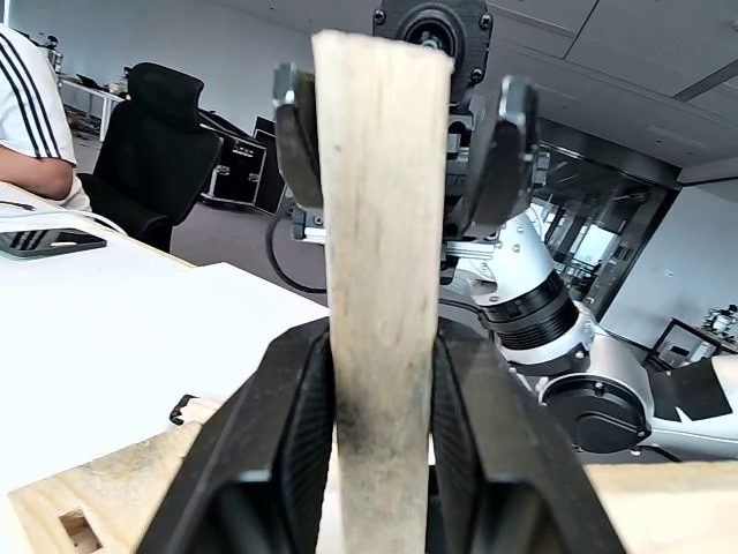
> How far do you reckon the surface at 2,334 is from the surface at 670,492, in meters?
0.565 metres
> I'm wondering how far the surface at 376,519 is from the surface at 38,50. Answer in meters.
1.248 metres
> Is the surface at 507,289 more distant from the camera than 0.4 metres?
no
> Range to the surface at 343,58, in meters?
0.059 metres
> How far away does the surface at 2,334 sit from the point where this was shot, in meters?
0.372 metres
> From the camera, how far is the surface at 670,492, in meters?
0.119 metres
